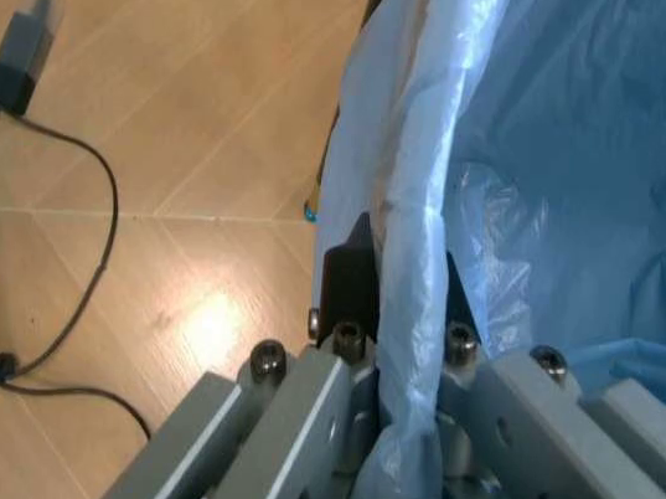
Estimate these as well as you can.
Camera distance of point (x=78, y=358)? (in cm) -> approximately 65 centimetres
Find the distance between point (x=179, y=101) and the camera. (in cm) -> approximately 75 centimetres
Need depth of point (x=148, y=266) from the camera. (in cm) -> approximately 69 centimetres
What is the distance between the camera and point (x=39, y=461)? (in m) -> approximately 0.62 metres
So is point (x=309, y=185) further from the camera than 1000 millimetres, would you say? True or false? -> false
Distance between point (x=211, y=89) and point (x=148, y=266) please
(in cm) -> approximately 27 centimetres
